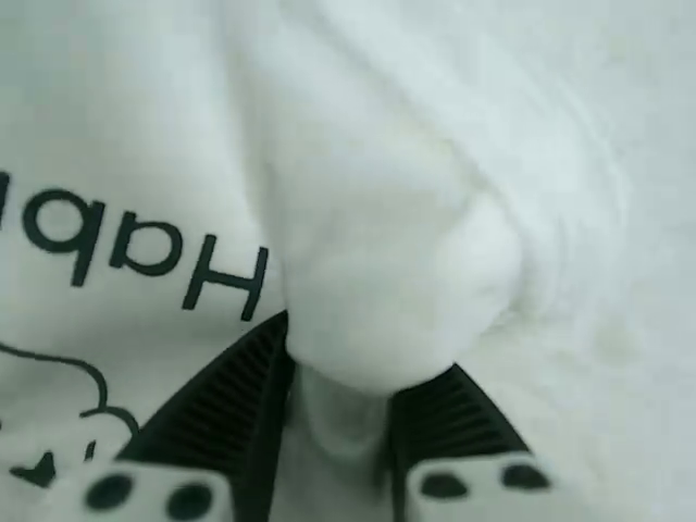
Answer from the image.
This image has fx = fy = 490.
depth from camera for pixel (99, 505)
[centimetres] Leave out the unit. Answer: 7.0
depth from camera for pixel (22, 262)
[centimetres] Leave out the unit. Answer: 12.6
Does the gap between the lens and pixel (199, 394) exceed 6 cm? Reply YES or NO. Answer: YES.
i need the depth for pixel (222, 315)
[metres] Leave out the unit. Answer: 0.134
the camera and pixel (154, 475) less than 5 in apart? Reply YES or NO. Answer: YES.
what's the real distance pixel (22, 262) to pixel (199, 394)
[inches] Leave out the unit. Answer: 2.6
